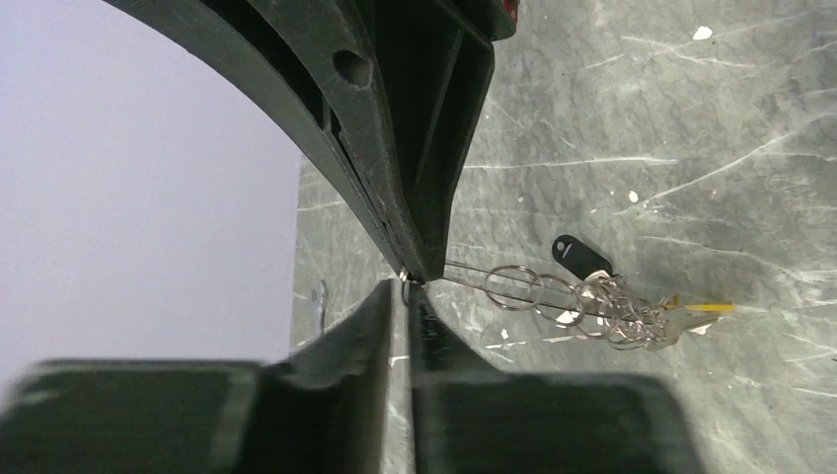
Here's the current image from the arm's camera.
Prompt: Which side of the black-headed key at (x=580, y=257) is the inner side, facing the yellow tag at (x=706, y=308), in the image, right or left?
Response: Right

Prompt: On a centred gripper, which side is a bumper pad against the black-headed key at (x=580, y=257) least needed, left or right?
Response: Left

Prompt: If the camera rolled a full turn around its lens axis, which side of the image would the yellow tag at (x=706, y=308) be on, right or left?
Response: Right

